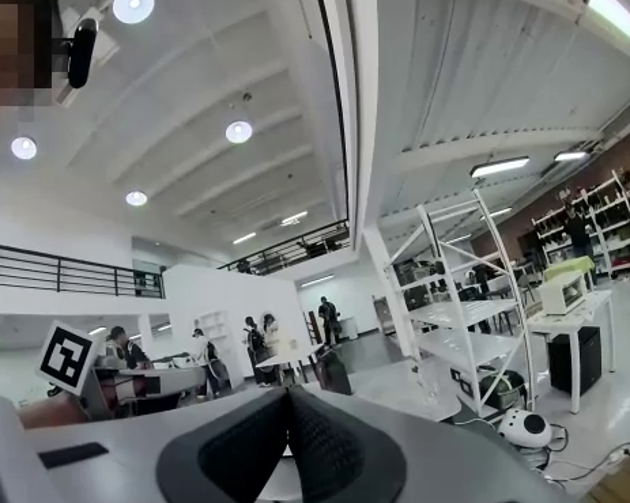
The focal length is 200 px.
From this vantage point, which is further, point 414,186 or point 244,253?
point 244,253

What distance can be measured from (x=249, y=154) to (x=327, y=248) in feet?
11.930

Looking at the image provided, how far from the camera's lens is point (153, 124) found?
365.5 centimetres

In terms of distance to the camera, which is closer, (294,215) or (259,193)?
(259,193)

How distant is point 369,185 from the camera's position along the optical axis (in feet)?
7.706

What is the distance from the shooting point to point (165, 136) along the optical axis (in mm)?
4103

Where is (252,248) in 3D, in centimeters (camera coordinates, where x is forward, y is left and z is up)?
(932.7, 290.2, 20.0)

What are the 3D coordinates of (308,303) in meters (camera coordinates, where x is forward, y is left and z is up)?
(6.470, 0.205, -1.687)

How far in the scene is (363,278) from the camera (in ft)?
20.634

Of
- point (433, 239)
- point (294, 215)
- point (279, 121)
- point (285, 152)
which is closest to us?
point (433, 239)

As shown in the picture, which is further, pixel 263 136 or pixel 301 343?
pixel 263 136

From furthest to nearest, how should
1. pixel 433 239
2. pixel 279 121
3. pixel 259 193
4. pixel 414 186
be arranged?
pixel 259 193 > pixel 279 121 > pixel 414 186 > pixel 433 239

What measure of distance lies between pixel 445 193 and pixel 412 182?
118.2 cm

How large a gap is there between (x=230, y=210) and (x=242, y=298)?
440.7 cm

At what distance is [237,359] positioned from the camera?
4165mm

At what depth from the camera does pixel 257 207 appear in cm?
805.3

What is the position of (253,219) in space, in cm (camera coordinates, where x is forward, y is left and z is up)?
(864.5, 260.3, 142.1)

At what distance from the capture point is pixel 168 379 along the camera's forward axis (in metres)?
0.162

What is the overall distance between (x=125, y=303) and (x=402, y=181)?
6301mm

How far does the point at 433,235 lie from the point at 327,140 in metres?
4.081

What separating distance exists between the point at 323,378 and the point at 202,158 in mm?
6348

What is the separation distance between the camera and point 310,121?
15.725 ft

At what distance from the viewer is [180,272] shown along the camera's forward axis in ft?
16.481
